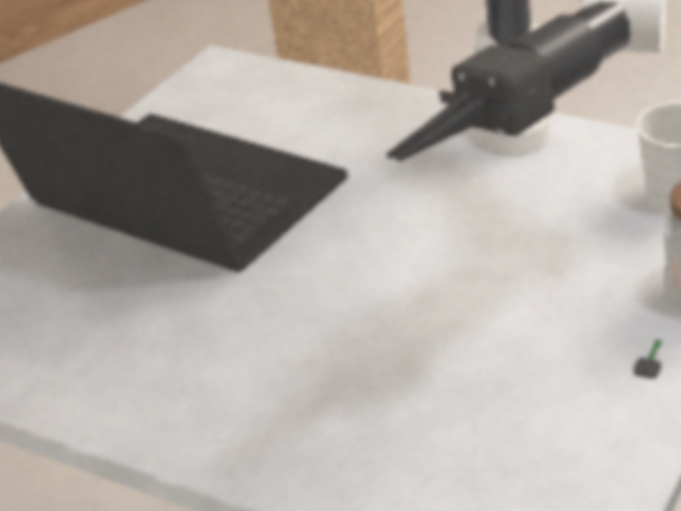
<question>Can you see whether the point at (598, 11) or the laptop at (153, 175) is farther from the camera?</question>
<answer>The laptop at (153, 175).</answer>
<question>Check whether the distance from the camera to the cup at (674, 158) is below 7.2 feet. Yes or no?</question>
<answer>Yes.</answer>
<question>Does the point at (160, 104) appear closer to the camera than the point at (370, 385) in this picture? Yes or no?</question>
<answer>No.</answer>
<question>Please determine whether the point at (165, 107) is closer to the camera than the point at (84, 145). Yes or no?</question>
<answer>No.</answer>
